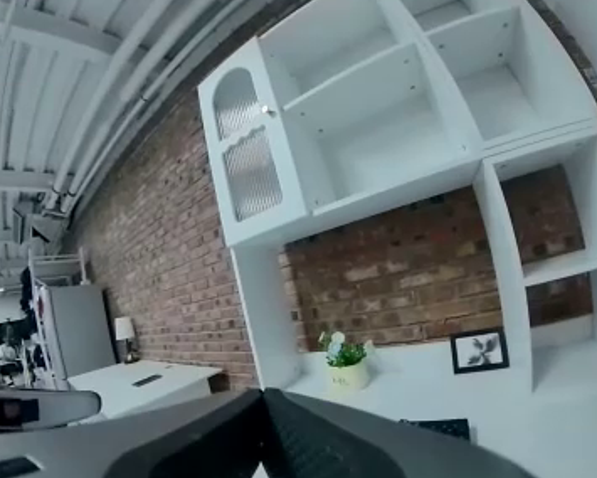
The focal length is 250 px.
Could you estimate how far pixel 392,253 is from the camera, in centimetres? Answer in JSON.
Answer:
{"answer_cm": 84.1}
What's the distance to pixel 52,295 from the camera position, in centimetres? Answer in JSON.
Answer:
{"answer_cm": 160.8}
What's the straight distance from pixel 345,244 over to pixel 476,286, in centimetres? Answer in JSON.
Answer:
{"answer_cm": 45.4}
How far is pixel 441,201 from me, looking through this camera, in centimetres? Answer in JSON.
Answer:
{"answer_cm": 76.7}
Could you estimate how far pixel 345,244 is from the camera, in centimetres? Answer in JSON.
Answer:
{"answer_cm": 92.2}
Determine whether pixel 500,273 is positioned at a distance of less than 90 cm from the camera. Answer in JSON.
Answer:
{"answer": true}
